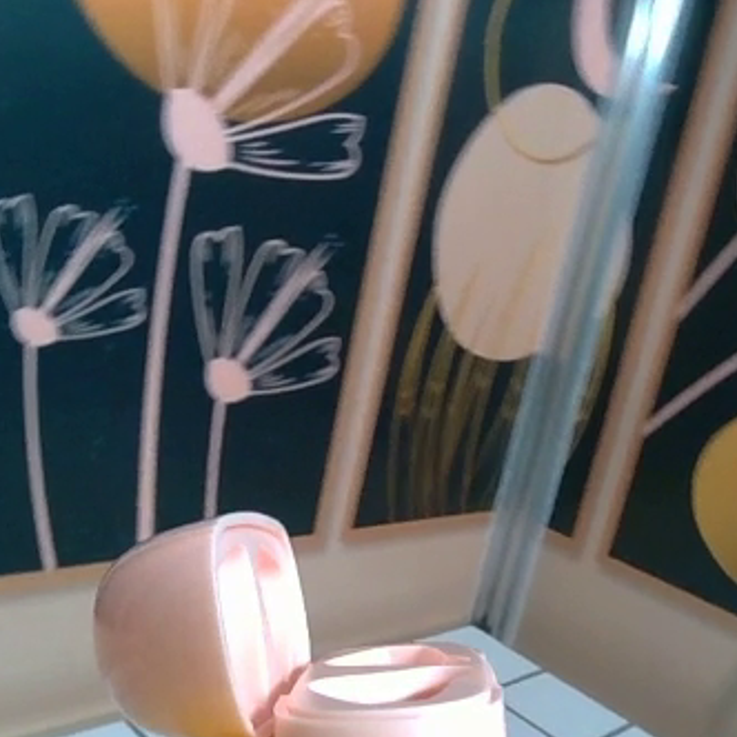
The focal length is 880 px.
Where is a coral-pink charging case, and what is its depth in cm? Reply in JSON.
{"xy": [200, 609], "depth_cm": 7.3}
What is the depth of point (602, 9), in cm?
77.9
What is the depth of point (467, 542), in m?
0.923
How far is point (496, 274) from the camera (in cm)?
80.5
